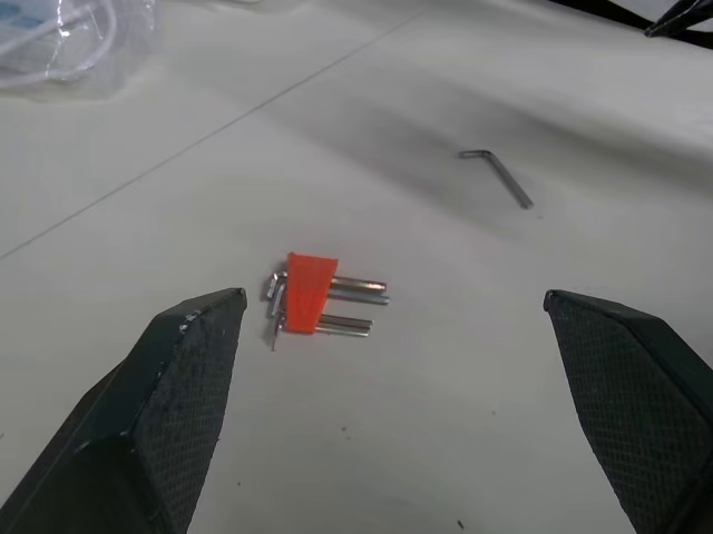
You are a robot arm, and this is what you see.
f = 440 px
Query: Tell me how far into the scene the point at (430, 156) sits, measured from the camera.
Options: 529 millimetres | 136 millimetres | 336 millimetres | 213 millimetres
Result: 336 millimetres
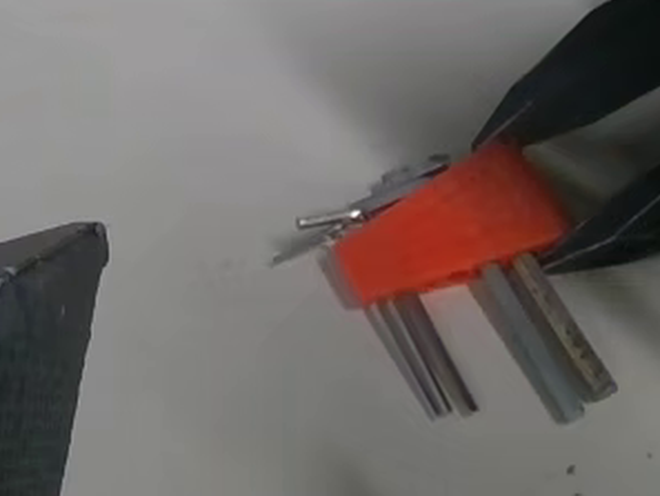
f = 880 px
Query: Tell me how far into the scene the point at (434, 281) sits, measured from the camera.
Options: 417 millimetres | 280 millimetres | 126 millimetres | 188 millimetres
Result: 188 millimetres
